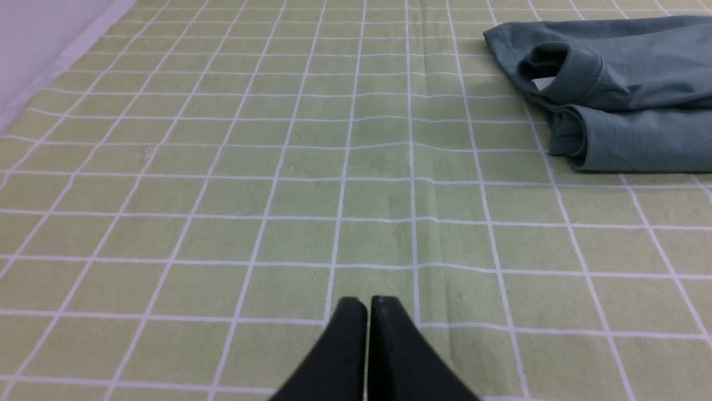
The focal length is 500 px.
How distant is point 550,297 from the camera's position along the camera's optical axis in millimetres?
277

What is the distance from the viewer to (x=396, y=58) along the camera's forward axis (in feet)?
1.636

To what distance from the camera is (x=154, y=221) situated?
0.330m

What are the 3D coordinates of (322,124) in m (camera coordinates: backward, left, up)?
(-0.412, 0.030, 0.068)

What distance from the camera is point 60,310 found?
278 mm

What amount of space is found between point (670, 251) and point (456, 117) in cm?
18.6

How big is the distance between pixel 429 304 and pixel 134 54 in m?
0.416

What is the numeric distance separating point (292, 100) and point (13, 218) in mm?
226

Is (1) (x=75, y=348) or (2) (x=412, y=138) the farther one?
(2) (x=412, y=138)

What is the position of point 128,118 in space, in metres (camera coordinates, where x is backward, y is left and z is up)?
(-0.423, 0.193, 0.074)

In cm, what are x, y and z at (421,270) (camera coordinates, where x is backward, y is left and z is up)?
(-29.3, -3.7, -3.7)

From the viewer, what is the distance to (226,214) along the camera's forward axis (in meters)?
0.334

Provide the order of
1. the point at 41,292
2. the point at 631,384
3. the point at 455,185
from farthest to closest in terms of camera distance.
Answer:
the point at 455,185
the point at 41,292
the point at 631,384

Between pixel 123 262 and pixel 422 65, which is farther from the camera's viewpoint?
pixel 422 65

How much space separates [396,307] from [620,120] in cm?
30.6

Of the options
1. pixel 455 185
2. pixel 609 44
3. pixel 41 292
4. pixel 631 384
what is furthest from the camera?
pixel 609 44

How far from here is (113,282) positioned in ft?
0.960

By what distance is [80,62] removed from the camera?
1.654 feet

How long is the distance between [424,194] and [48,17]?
44.6 cm

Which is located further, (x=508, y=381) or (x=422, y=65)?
(x=422, y=65)

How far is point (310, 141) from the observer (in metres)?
0.394

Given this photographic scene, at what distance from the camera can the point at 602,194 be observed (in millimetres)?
340

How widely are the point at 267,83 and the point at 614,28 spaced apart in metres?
0.343
